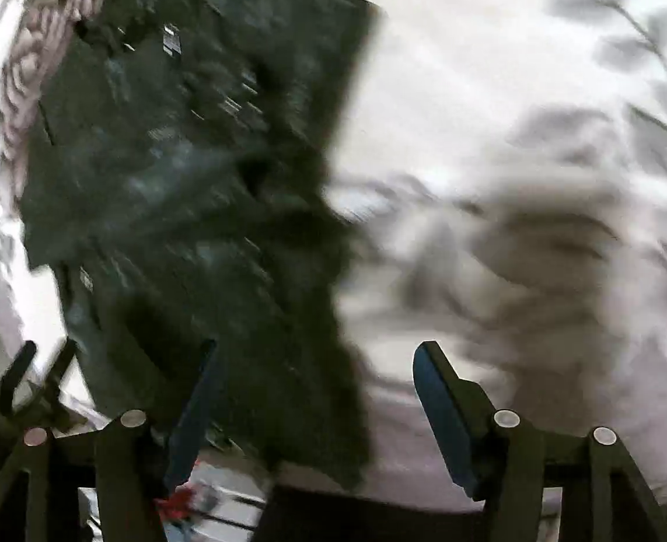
For this image, determine the depth of the spot at pixel [283, 415]. Answer in a sentence.
It's 33.7cm away.

Quick one: depth of the spot at pixel [482, 22]? Tell me briefly.
19.2cm or so.

What's the camera's distance to the spot at pixel [522, 91]? Tell me briefly.
Somewhere near 19.9cm.

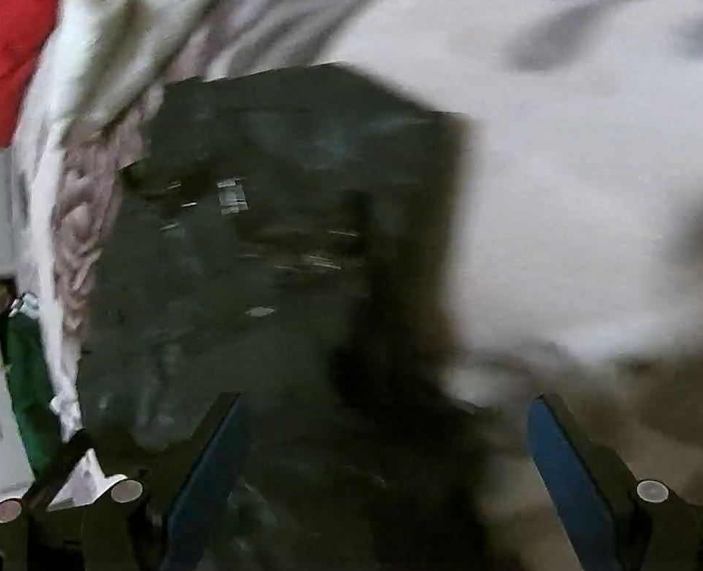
For this image, determine the depth of the spot at pixel [671, 291]. Answer in a sentence.
It's 17.7cm away.

Quick one: depth of the spot at pixel [464, 337]? Tell me briefly.
24.7cm or so.

What's the camera's distance to the spot at pixel [249, 110]? Tell me briefly.
Somewhere near 32.3cm.

